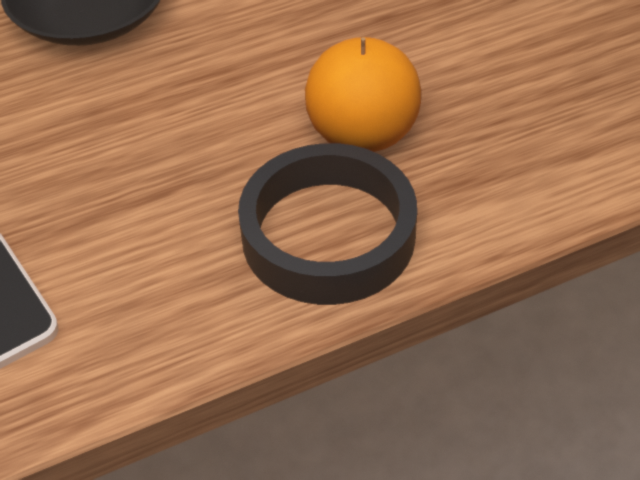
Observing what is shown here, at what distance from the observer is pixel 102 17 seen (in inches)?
27.52

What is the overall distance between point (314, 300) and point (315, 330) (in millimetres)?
17

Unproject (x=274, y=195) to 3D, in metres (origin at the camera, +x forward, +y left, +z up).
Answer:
(0.585, 0.025, 0.025)

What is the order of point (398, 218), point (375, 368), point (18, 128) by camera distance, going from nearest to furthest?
point (398, 218), point (18, 128), point (375, 368)

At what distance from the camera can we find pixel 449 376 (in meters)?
1.575

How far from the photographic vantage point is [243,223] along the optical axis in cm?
55.0

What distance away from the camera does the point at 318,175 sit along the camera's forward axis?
0.593 meters

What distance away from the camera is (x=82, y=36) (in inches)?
25.71

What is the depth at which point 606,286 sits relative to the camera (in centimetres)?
167.6

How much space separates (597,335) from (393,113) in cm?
112.9

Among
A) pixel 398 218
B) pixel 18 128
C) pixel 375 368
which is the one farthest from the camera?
pixel 375 368

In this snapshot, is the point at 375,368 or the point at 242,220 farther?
the point at 375,368

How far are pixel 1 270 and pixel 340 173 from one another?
0.190 m

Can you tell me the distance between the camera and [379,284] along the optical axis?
1.785ft

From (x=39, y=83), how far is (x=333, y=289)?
25.6 centimetres

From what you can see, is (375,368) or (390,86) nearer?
(390,86)

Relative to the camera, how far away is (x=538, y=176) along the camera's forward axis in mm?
599

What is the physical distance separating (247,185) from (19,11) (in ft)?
0.759

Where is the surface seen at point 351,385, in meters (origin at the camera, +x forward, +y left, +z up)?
(1.570, -0.047, -0.217)

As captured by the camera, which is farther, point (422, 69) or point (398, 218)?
point (422, 69)

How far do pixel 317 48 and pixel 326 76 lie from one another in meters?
0.106

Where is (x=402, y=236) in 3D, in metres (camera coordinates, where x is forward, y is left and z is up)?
(0.542, -0.042, 0.002)

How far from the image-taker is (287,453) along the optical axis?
1499 millimetres
